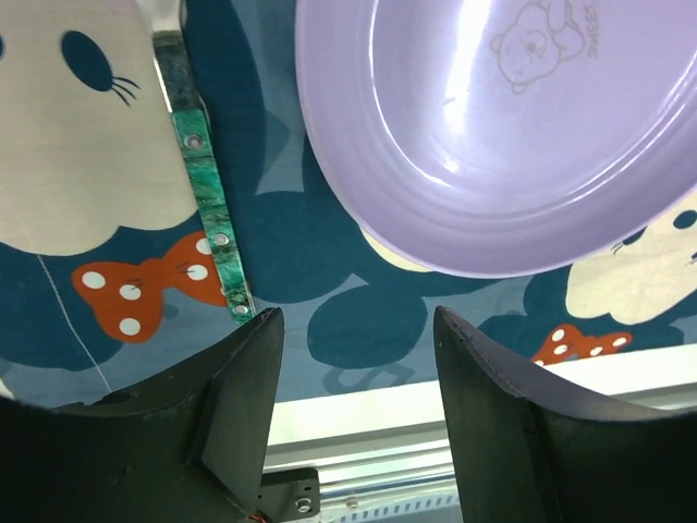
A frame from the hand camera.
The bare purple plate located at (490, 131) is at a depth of 18.5 cm.
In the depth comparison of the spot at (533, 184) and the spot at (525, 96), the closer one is the spot at (525, 96).
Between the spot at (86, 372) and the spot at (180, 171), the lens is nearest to the spot at (180, 171).
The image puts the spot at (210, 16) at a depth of 14.2 cm.
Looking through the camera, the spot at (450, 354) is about 11.8 cm away.
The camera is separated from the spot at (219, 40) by 14.7 cm.
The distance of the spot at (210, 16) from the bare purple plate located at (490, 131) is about 11.9 cm.
